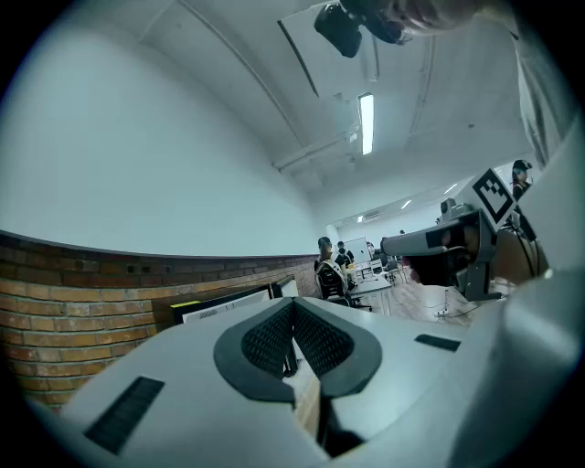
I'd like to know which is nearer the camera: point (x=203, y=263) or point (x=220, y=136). Point (x=203, y=263).
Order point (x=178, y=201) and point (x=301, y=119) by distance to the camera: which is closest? Point (x=178, y=201).
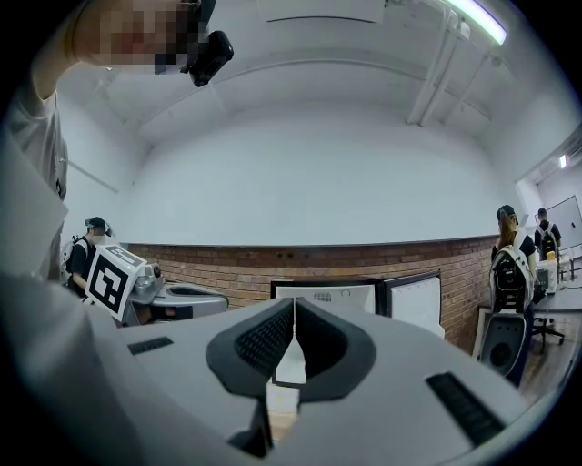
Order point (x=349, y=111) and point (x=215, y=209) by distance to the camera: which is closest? Point (x=215, y=209).
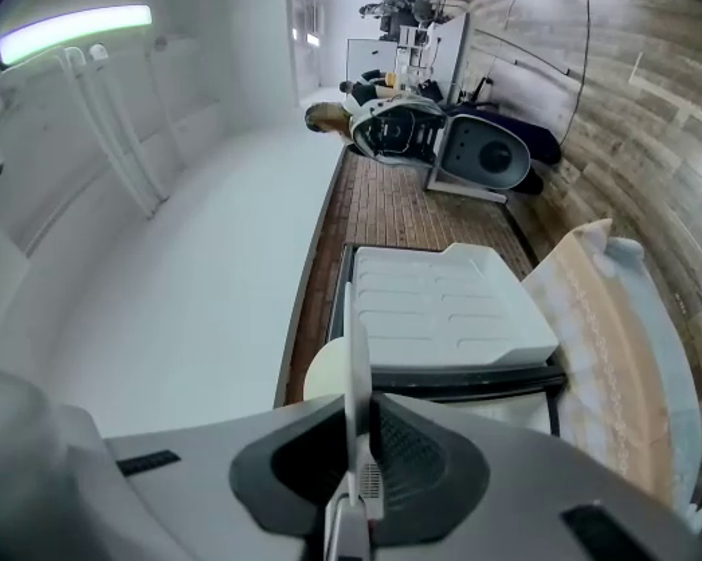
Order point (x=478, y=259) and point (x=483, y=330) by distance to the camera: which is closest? Point (x=483, y=330).
